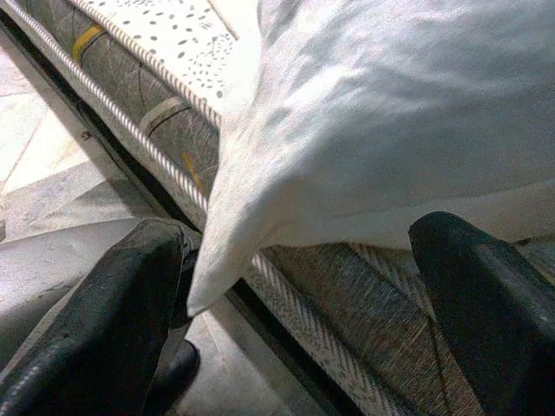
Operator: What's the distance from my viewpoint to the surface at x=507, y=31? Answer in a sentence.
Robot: Measured from the camera, the surface at x=507, y=31 is 7.9 centimetres away.
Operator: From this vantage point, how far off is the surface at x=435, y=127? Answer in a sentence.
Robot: The depth of the surface at x=435, y=127 is 9.0 centimetres.
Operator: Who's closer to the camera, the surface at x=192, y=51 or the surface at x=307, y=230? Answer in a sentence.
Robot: Of the surface at x=307, y=230 and the surface at x=192, y=51, the one nearer the lens is the surface at x=307, y=230.
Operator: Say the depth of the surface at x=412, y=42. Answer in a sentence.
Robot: The surface at x=412, y=42 appears at a camera distance of 8.7 centimetres.
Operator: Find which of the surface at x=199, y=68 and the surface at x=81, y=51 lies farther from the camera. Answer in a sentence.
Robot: Between the surface at x=199, y=68 and the surface at x=81, y=51, the greater distance from the camera belongs to the surface at x=81, y=51.
